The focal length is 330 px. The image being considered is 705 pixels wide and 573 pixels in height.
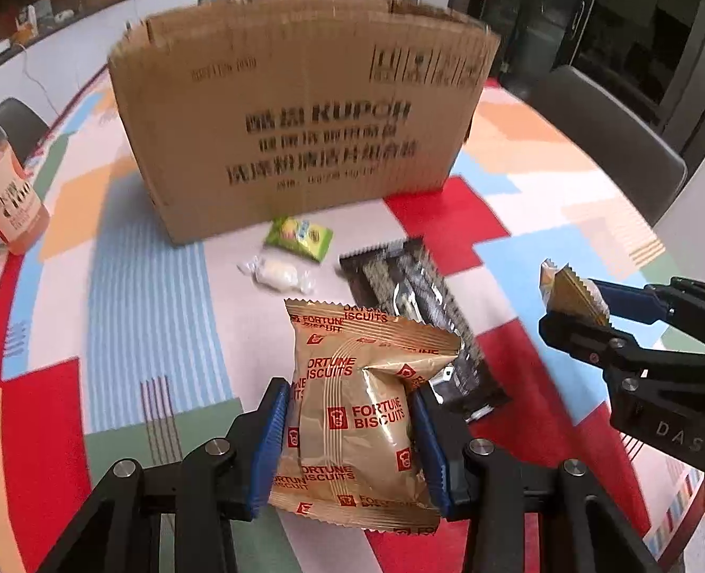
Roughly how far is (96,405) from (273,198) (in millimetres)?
181

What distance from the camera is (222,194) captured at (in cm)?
19.1

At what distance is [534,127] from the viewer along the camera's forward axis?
0.41 m

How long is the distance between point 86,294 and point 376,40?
25.6cm

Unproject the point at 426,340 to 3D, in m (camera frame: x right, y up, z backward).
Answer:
(0.025, -0.018, -0.106)

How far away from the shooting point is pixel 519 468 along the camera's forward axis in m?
0.06

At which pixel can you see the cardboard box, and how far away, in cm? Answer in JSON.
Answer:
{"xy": [300, 118], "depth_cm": 16.7}

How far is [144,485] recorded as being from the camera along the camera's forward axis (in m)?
0.06

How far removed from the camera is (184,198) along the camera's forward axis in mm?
180

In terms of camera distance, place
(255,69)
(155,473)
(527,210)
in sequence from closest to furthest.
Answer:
1. (155,473)
2. (255,69)
3. (527,210)

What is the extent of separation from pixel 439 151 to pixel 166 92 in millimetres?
192

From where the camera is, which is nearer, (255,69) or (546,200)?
(255,69)

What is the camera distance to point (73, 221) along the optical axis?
224 mm

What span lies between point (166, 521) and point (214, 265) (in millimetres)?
165

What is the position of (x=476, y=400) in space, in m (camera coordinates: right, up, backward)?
(0.068, -0.062, -0.161)

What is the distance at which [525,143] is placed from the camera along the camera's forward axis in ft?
1.21

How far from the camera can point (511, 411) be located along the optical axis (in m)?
0.17

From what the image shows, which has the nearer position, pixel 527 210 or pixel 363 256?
pixel 363 256
